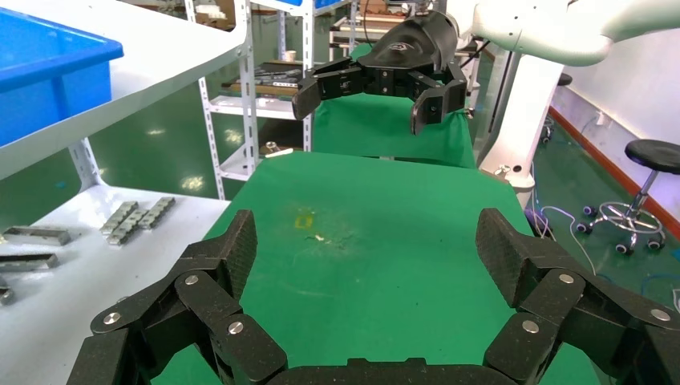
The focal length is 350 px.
Is the spot at <34, 253> farther from the camera than the spot at <654, 247>? (yes/no)
No

Range to the spot at <16, 216>?
~1.93 metres

Can you estimate how far the spot at <16, 216> is from the spot at <130, 44>?
~2.02 metres

Depth reading at the spot at <130, 44>?
~0.58 metres

Work out how far the spot at <609, 146> is from the camera's viewpoint.
~2.75 metres

Which is nearer in depth, the spot at <447, 161> or the spot at <373, 345>?
The spot at <373, 345>

Next, the distance between the spot at <34, 253> and the spot at <447, 161>.
~1.25 metres

